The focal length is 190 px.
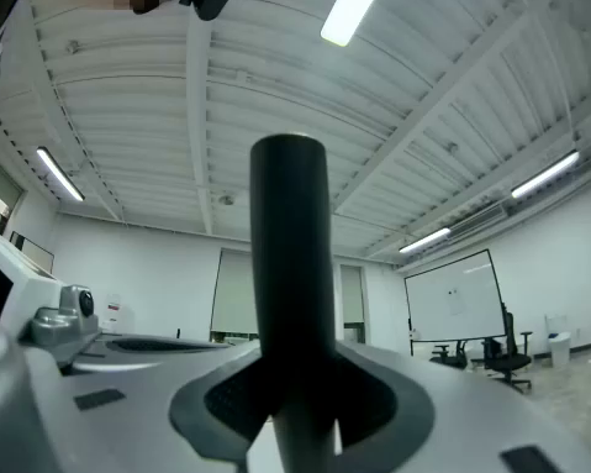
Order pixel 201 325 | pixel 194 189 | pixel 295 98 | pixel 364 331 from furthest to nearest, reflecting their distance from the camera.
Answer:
pixel 364 331 → pixel 201 325 → pixel 194 189 → pixel 295 98

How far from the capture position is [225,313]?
3.054 m

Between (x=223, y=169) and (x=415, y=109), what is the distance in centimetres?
215.1

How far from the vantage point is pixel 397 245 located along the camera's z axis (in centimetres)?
390.1

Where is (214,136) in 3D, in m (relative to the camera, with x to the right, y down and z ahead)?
(-0.841, -1.028, 1.738)

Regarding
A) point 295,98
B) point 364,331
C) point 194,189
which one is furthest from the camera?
point 364,331

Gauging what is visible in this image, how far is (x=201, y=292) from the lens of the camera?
9.846 feet

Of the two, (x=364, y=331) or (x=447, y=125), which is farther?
(x=364, y=331)

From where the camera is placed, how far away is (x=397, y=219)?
120.99 inches

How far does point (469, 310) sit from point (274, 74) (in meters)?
2.830

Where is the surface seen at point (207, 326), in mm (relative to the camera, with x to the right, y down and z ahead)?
(-1491, 1498, 2816)

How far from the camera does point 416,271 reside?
4200mm

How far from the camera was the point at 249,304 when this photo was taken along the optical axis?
10.706 feet

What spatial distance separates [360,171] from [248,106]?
1407 millimetres

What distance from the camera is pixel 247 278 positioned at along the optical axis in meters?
3.420

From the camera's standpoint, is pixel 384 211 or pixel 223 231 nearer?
pixel 384 211

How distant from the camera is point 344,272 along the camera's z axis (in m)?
4.221

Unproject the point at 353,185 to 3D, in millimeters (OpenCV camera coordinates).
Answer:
(718, -637, 2233)

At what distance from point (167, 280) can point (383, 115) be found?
3830 millimetres

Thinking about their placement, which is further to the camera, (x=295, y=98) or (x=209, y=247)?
(x=209, y=247)

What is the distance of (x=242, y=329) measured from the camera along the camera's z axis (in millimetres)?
3045

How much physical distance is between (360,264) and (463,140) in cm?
332.5

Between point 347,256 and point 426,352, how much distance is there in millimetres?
2704
